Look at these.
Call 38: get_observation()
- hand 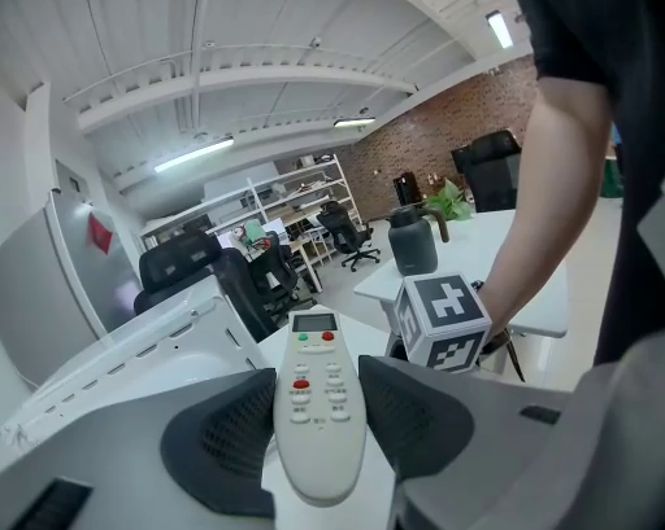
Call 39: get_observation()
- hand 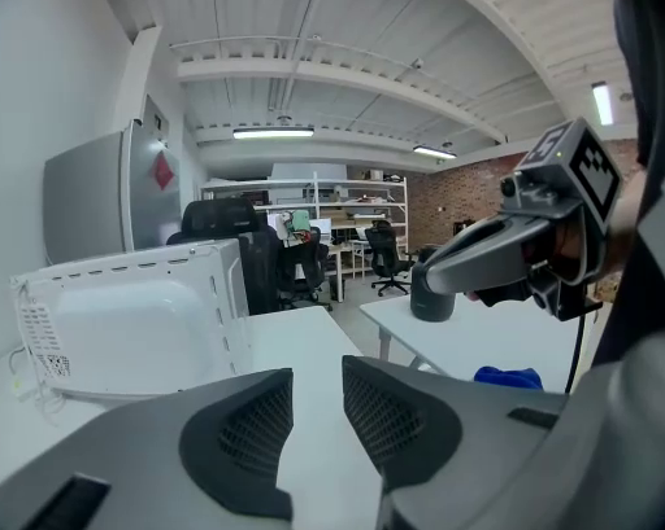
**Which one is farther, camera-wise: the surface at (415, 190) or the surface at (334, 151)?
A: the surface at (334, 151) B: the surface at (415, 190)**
B

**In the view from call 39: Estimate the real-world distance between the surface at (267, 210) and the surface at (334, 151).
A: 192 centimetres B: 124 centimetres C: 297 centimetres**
A

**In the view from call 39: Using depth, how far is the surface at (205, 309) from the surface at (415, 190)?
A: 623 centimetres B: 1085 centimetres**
A

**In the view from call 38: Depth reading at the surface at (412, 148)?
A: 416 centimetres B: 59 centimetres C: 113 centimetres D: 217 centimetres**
A

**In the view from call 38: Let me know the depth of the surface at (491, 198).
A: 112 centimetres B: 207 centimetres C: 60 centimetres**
A

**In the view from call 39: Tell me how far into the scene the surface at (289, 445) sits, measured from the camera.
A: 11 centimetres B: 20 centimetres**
B

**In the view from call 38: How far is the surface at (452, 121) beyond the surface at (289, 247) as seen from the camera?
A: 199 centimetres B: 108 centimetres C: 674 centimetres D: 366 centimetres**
B

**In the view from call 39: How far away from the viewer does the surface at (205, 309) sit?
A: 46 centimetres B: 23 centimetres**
B

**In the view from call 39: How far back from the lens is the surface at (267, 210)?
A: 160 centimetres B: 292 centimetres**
B

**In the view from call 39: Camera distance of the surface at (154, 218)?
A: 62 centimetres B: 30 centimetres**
A

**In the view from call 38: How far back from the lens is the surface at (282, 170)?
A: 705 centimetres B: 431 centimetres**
B

